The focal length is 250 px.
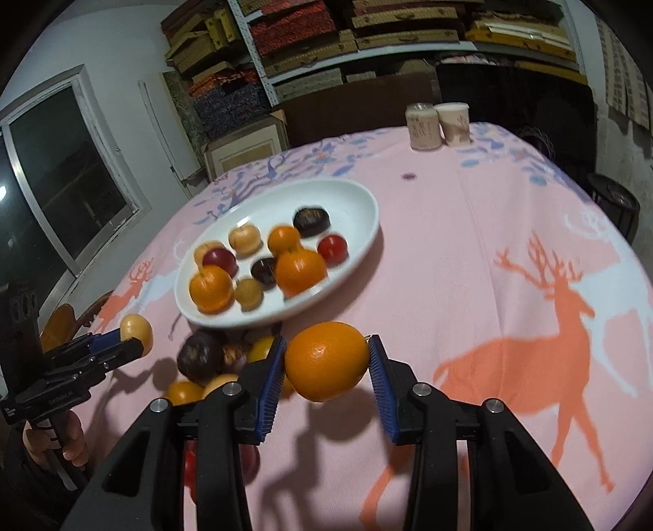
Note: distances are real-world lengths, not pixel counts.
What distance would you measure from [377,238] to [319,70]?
1.33m

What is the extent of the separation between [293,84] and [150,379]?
59.55 inches

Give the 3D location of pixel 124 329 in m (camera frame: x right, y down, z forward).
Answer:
(-0.176, 0.044, 0.160)

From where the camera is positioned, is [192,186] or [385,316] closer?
[385,316]

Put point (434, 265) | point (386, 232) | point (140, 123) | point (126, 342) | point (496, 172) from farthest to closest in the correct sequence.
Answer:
point (140, 123) → point (496, 172) → point (386, 232) → point (434, 265) → point (126, 342)

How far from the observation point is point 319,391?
100 mm

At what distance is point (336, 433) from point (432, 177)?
354 millimetres

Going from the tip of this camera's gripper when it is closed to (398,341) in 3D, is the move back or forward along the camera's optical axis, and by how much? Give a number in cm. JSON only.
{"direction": "forward", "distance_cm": 4.6}

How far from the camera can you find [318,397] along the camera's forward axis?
0.10m

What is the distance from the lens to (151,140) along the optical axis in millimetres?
1084

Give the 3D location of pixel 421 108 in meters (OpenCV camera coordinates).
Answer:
(0.176, -0.320, 0.372)

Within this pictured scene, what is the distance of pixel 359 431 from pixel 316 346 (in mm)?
78

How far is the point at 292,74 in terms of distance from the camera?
1042mm

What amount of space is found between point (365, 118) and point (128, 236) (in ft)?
4.80

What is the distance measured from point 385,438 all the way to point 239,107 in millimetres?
1781

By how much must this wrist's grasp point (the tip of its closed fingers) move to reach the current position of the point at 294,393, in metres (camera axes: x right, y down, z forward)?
(-0.026, 0.048, 0.041)

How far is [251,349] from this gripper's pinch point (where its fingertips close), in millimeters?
75

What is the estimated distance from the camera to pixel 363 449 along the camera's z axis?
12.6 cm

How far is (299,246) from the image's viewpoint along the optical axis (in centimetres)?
26.7

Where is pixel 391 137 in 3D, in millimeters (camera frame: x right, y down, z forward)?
(148, -334, 515)

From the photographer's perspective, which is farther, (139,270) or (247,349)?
(139,270)

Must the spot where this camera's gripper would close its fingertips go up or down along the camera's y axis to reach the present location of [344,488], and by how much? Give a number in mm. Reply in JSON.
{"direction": "down", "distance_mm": 87}

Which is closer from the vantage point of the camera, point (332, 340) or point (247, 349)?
point (332, 340)

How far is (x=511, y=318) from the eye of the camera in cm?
14.7

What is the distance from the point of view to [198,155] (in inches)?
56.64

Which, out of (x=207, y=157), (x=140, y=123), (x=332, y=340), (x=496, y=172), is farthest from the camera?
(x=207, y=157)

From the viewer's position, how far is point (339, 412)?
0.491 ft
